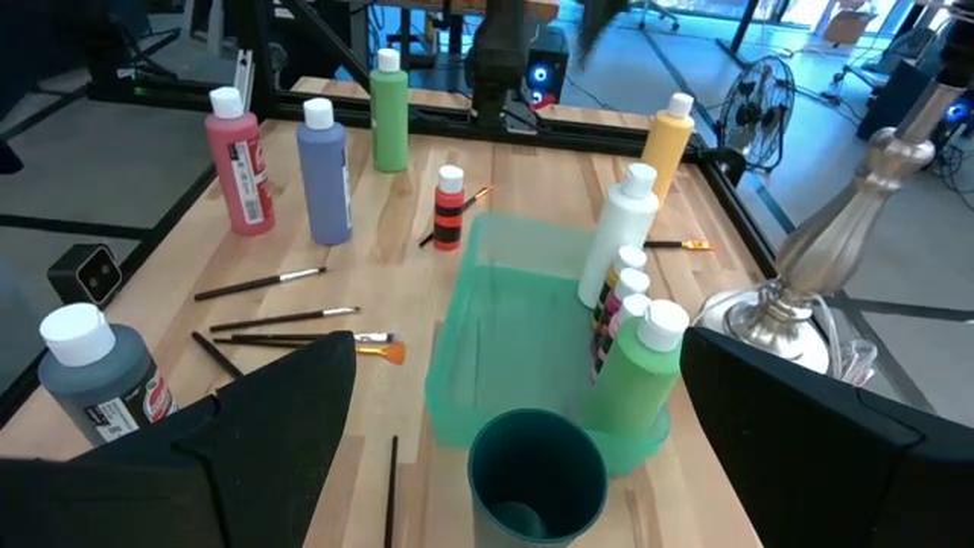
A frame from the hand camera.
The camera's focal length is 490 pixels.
Find the dark green cup in the camera frame (x right, y up, z backward) and report its coordinates in cm.
(3.7, -13.7, -34.3)

from the fingertips to the white bottle, what's the x, y, z offset in cm? axes are x right, y up, z backward.
(12.4, 7.7, -34.1)

